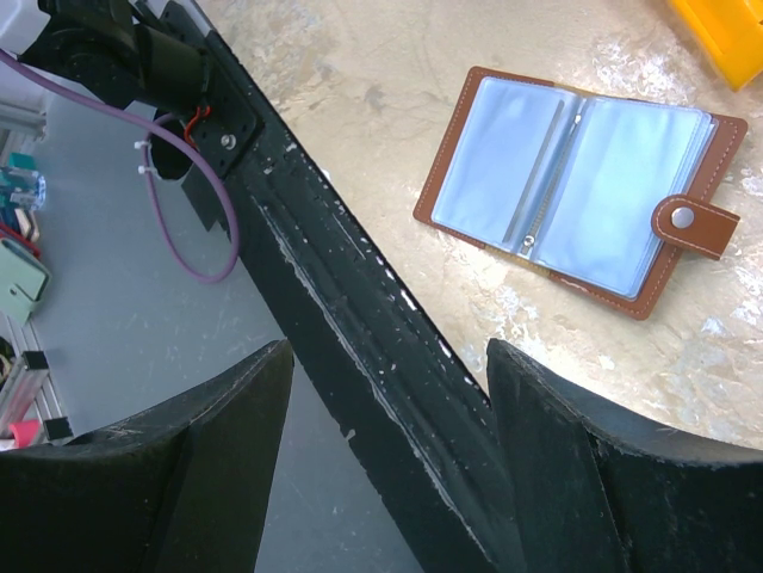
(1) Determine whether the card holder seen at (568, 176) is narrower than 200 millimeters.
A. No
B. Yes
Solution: B
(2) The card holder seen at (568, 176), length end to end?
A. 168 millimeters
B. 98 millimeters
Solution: A
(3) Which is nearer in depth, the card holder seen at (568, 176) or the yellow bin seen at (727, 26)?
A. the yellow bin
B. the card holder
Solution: A
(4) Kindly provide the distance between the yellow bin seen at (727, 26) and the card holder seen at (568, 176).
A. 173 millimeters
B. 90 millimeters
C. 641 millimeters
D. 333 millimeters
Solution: B
